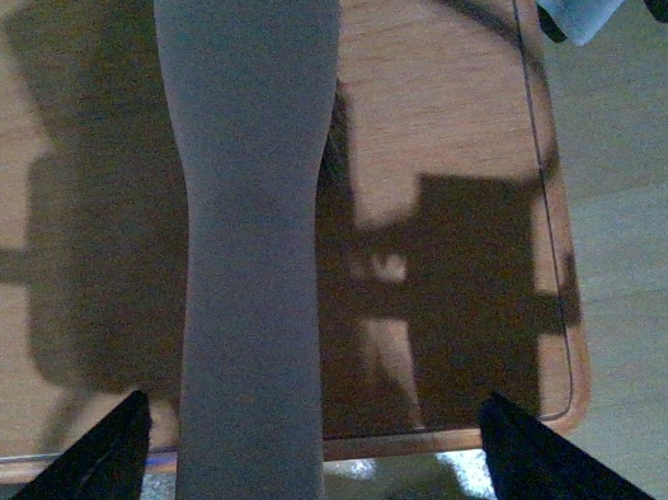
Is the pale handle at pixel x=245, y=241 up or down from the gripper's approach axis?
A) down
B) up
B)
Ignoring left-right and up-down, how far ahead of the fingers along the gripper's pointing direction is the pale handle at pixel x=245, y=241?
1.1 cm
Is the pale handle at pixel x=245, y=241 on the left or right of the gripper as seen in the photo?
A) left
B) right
A)
